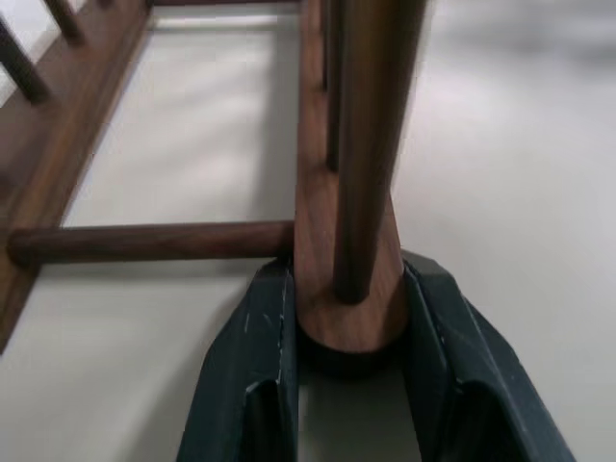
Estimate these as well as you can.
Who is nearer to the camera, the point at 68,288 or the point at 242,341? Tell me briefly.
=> The point at 242,341, by the look of it.
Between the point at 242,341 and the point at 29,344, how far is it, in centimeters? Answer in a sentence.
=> I get 6.6 cm.
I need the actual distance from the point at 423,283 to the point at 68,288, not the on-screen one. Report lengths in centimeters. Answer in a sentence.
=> It comes to 9.3 cm.
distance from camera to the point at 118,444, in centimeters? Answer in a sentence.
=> The depth is 7.9 cm.
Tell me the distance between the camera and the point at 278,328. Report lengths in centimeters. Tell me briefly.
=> 6.6 cm, roughly.
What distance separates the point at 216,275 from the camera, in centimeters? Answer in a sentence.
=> The camera is 10.0 cm from the point at 216,275.
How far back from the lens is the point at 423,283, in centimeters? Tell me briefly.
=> 7.4 cm from the camera.
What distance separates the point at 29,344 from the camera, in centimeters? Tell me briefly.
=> Looks like 9.4 cm.
